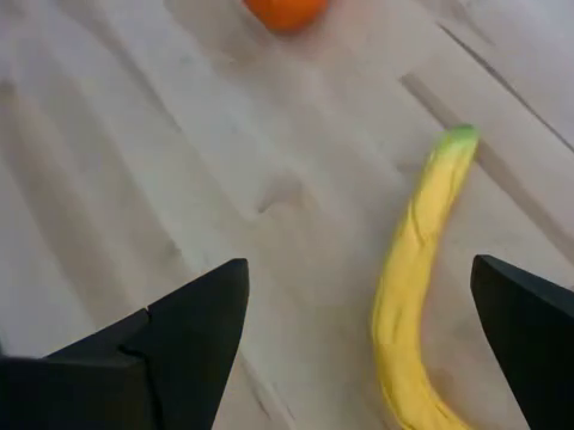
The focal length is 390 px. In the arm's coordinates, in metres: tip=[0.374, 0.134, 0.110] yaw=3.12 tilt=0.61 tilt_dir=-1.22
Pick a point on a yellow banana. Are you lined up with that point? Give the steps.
Yellow banana: pixel (417, 287)
Where the gripper would land if it went straight down: (398, 286)
Error right in the image: about 0.009 m
Error up in the image: about -0.001 m
Image right, in the arm's axes = (cos(yaw), sin(yaw)) = (cos(3.12), sin(3.12)) = (-1.000, 0.022)
Image up, in the arm's axes = (-sin(yaw), cos(yaw)) = (-0.022, -1.000)
Move = error right * image right + error up * image up = 0.009 * (-1.000, 0.022) + (-0.001) * (-0.022, -1.000) = (-0.009, 0.001) m
New position = tip + move = (0.374, 0.134) + (-0.009, 0.001) = (0.365, 0.135) m
Distance to move = sqrt((-0.009)^2 + 0.001^2) = 0.009 m
Lined up (within 0.02 m)? 0.009 < 0.02, so yes
